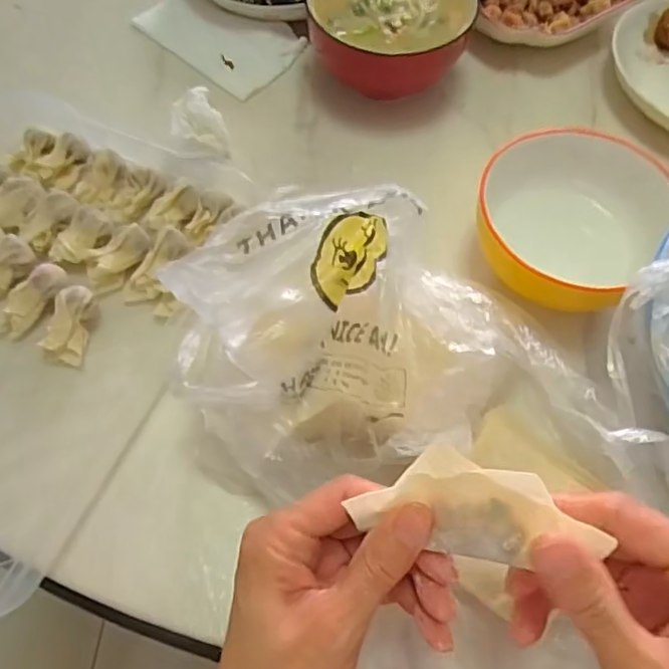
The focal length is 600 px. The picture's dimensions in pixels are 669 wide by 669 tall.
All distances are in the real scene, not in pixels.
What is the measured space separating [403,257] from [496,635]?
0.198m

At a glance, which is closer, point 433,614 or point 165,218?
point 433,614

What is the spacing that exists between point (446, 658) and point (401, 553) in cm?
11.5

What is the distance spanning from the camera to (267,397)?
309 millimetres

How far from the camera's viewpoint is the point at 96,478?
0.340 m

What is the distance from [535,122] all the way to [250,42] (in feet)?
0.805

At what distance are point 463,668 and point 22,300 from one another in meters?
0.329

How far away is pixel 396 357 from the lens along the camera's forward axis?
27.8 cm

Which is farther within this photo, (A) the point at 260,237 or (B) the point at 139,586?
(B) the point at 139,586

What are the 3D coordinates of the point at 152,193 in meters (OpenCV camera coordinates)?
(-0.127, -0.099, 0.418)

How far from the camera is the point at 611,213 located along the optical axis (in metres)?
0.398

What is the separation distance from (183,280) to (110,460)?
131 millimetres

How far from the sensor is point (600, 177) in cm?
39.3

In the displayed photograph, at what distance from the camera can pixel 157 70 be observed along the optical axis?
491 mm

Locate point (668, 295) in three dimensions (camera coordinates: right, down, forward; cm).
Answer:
(17.3, -2.0, 31.1)

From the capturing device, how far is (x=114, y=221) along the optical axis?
40.9 cm

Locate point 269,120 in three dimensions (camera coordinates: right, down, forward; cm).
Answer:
(-5.1, -17.0, 47.6)

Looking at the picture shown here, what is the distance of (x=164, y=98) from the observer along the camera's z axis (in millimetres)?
475

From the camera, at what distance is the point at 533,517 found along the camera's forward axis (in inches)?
8.71

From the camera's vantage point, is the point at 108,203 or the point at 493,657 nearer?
the point at 493,657

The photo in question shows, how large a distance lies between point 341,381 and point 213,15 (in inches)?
15.00

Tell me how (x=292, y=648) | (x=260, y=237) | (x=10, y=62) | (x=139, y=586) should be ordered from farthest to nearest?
(x=10, y=62) > (x=139, y=586) > (x=260, y=237) > (x=292, y=648)

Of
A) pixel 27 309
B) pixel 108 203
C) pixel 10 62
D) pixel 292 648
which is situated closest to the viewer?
pixel 292 648
